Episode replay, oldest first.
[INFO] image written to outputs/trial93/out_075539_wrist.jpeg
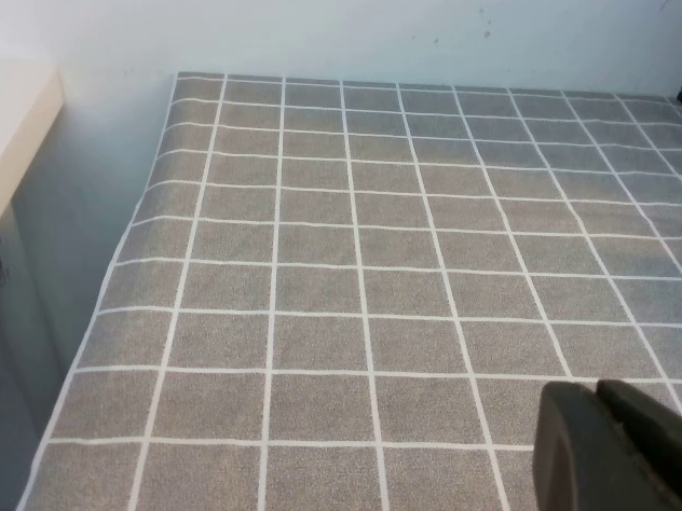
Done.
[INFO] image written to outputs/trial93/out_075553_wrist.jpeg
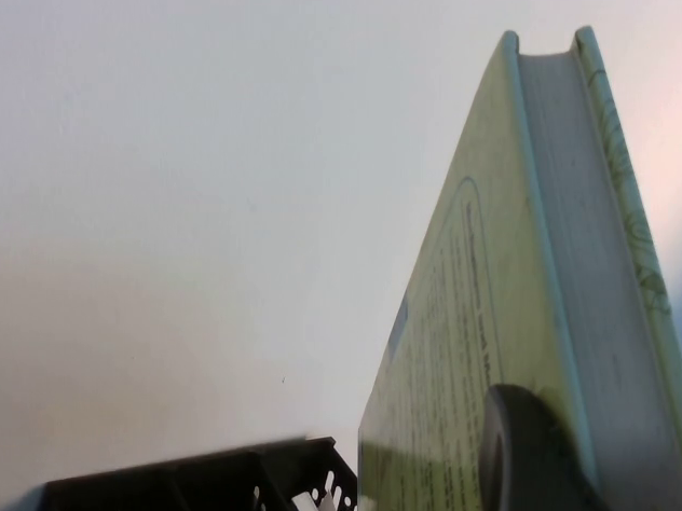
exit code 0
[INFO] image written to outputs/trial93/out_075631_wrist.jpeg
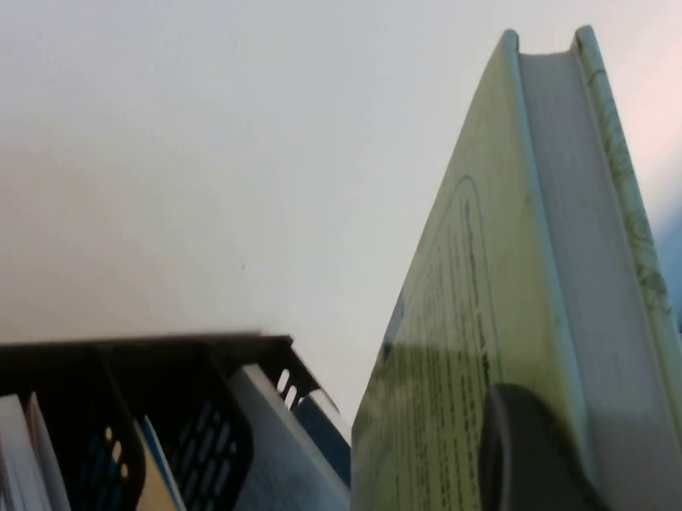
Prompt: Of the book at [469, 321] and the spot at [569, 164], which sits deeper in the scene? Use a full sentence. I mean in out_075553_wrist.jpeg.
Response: Out of the book at [469, 321] and the spot at [569, 164], the one further from the camera is the book at [469, 321].

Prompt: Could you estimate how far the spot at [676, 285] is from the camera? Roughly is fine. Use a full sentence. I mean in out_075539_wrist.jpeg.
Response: The spot at [676, 285] is at a depth of 409 mm.

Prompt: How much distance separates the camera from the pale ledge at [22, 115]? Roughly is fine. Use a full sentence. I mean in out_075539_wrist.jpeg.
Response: The camera sees the pale ledge at [22, 115] at a depth of 509 mm.

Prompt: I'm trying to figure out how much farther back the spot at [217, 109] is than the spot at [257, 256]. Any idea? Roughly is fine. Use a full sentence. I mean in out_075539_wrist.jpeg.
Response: With the spot at [257, 256] set to zero depth, the spot at [217, 109] sits at 149 mm.

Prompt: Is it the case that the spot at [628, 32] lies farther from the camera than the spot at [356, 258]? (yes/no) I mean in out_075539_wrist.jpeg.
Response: yes

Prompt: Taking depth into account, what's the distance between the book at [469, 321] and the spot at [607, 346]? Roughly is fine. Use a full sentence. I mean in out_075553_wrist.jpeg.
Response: From the book at [469, 321] to the spot at [607, 346] it is 53 mm.

